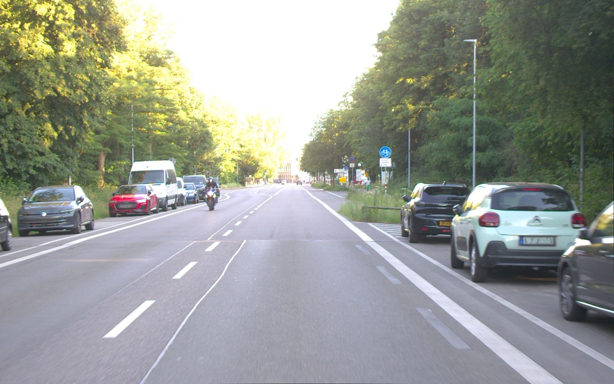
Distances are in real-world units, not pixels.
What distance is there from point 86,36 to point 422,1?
2618 cm

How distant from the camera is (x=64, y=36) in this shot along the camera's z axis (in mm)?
58491

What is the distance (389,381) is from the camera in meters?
8.32

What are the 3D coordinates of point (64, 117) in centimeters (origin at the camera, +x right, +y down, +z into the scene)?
(-1235, -358, 5631)

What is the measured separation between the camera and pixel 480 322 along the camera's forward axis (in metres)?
11.7

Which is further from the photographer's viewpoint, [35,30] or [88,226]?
[35,30]

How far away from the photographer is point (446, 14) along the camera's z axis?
231ft

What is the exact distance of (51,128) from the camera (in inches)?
2192

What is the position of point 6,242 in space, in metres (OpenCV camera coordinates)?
(-6.52, 1.17, 23.94)

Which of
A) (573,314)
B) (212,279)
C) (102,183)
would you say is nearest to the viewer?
(573,314)

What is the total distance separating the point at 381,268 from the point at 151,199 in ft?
103

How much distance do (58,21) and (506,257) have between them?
1704 inches

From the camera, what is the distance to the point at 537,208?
51.7ft

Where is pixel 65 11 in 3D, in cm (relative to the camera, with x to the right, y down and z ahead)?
(-1194, -877, 5471)

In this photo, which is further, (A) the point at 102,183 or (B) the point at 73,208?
(A) the point at 102,183

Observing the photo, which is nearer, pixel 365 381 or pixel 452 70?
pixel 365 381

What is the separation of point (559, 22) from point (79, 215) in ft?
48.4

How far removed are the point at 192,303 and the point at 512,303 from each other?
3939mm

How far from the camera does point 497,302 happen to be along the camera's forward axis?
13.6 metres

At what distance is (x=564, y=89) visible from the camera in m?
25.9

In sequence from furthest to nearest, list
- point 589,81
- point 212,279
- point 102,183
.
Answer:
1. point 102,183
2. point 589,81
3. point 212,279

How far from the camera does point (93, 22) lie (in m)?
59.2

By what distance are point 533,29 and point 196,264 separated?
1031 centimetres
